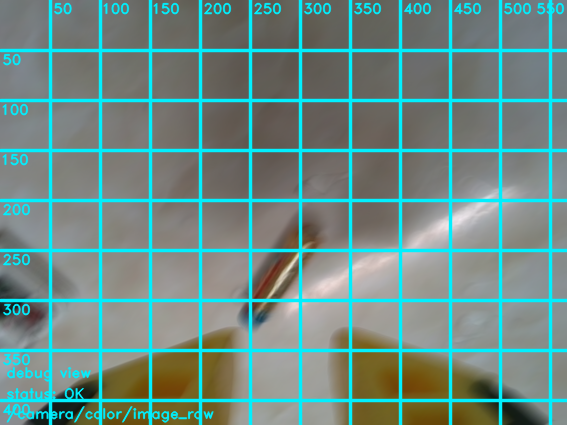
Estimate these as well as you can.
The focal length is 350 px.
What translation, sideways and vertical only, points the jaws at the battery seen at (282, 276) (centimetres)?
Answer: 0.1cm left, 0.2cm up
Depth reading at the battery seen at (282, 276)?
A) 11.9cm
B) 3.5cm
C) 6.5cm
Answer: A)
